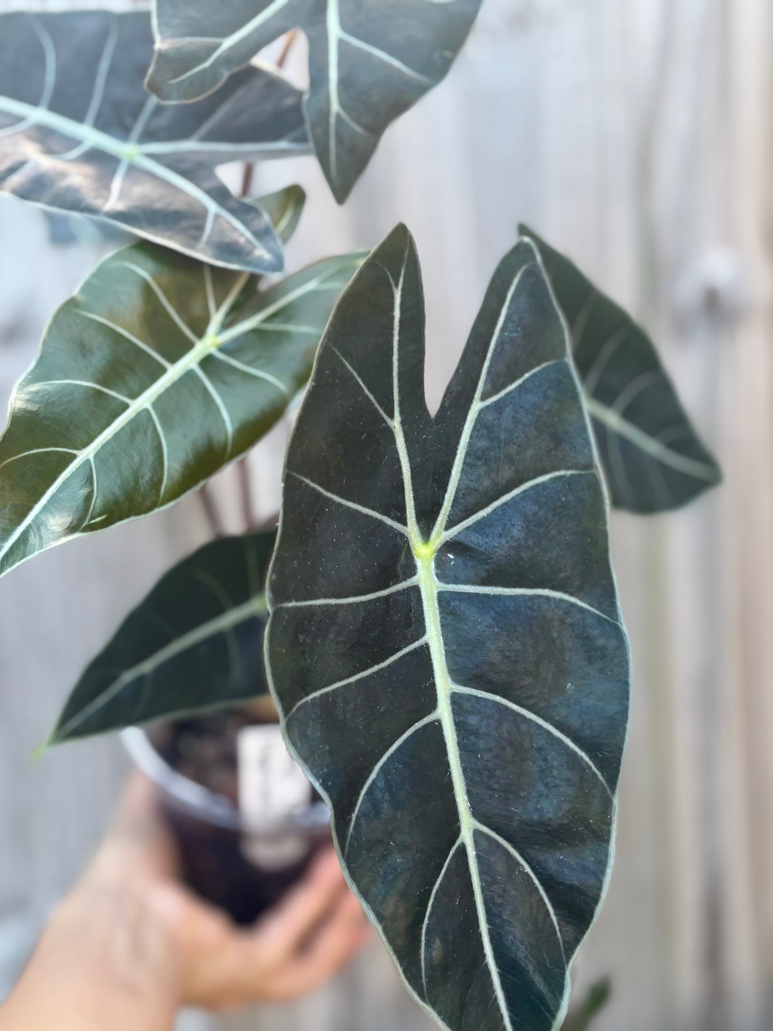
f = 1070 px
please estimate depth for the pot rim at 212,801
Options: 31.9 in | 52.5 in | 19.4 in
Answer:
19.4 in
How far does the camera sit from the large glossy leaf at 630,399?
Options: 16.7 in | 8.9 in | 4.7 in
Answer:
16.7 in
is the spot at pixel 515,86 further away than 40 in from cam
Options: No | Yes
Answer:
No
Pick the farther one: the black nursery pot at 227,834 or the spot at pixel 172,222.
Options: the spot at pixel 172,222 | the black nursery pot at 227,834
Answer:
the black nursery pot at 227,834
